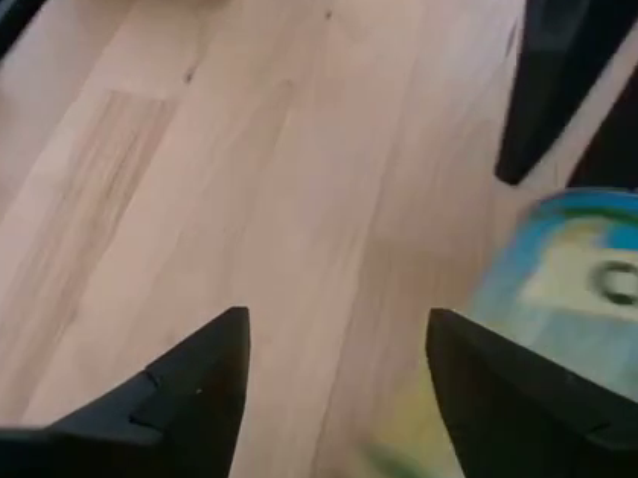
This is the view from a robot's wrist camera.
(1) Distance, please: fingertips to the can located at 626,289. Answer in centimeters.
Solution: 6.4 centimeters
